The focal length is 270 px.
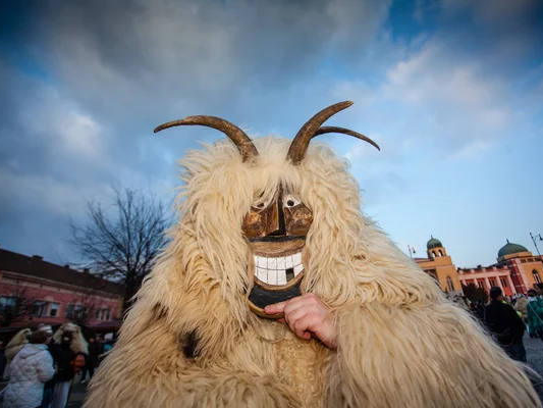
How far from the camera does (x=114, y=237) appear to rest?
10.8 m

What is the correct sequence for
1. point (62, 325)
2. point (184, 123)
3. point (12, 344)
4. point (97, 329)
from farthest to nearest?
point (97, 329) → point (12, 344) → point (62, 325) → point (184, 123)

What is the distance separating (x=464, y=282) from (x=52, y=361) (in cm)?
6301

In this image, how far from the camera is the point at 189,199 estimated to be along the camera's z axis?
139 cm

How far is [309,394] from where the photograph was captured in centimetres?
110

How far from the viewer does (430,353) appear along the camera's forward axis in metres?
0.89

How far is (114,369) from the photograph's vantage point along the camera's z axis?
3.62 ft

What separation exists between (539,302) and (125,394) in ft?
29.0

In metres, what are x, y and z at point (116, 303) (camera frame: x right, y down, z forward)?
(-20.01, 12.90, 35.53)

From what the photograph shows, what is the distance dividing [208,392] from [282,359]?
37cm

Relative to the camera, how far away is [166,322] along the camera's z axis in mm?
1185

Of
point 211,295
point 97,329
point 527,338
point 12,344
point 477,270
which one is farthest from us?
point 477,270

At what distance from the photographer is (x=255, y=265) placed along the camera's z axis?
1289 mm

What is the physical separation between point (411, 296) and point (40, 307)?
112 ft

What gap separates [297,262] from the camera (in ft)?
4.17

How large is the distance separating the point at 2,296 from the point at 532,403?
33.8 m

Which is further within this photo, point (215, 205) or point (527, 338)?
point (527, 338)

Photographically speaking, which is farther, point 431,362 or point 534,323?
point 534,323

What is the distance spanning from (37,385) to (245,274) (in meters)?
4.79

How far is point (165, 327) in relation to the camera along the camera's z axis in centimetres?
120

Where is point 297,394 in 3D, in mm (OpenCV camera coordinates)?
(112, 794, 1107)

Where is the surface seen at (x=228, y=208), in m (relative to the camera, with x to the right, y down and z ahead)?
(-0.21, 0.02, 1.33)
